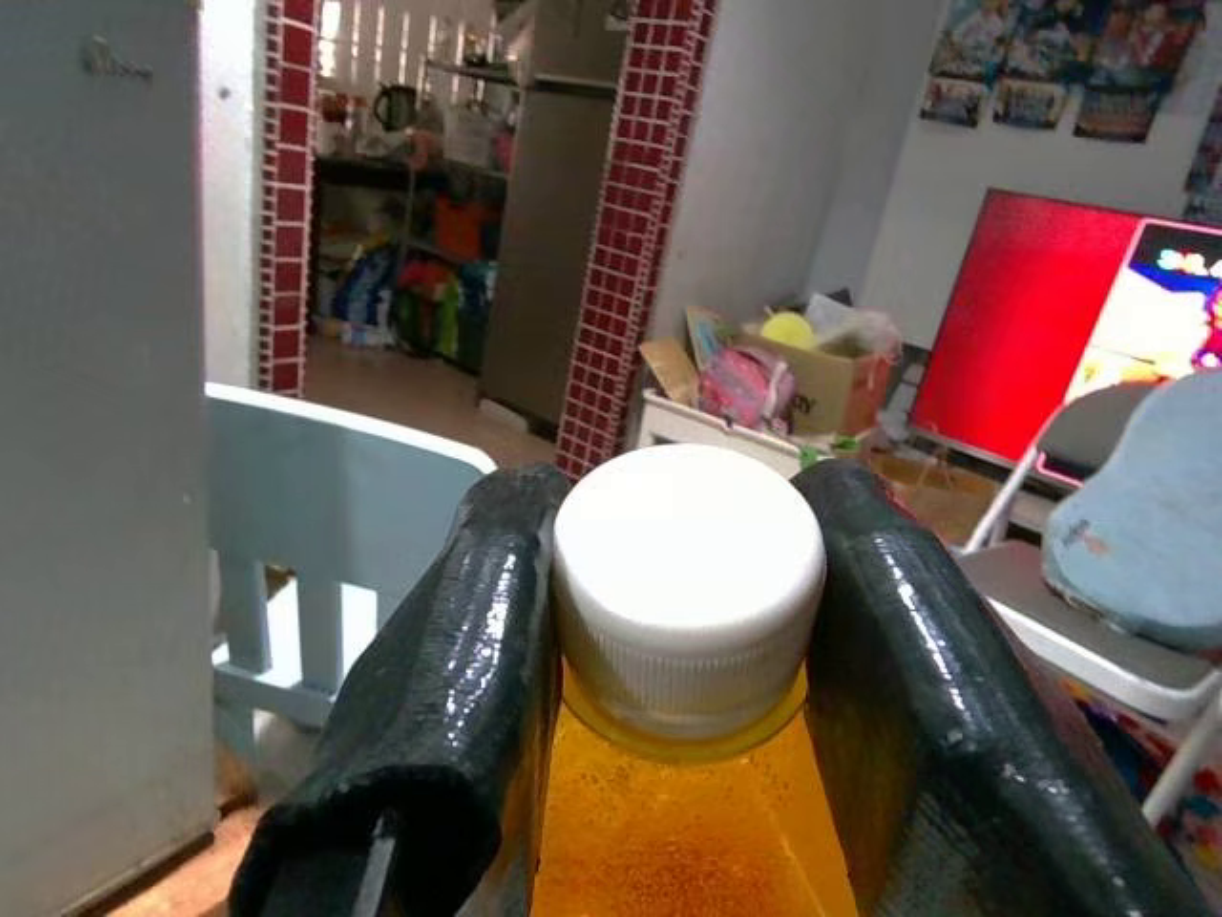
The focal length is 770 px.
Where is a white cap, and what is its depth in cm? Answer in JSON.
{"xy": [690, 549], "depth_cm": 7.5}
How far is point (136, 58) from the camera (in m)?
0.511
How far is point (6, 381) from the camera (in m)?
0.508
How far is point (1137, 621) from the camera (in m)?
1.137
